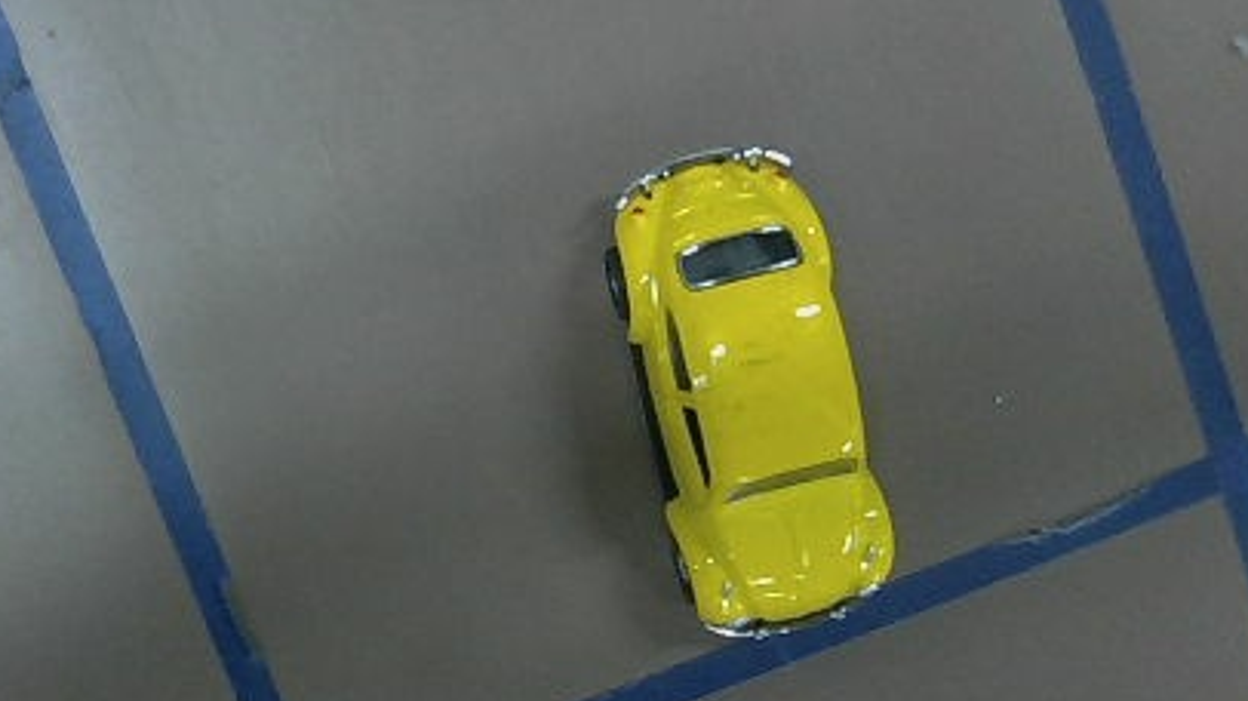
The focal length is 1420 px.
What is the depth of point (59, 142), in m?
0.313
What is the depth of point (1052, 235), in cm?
32.2
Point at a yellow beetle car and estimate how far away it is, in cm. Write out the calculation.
Position in the image: (720, 259)
Edges: (693, 159), (803, 619)
Apparent span = √((803 − 693)² + (619 − 159)²) = 473 px
Physical span ≈ 10.2 cm
Depth = focal length × physical span ÷ apparent span = 1420 × 10.2 ÷ 473 = 30.6 cm
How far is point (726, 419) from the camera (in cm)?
29.6
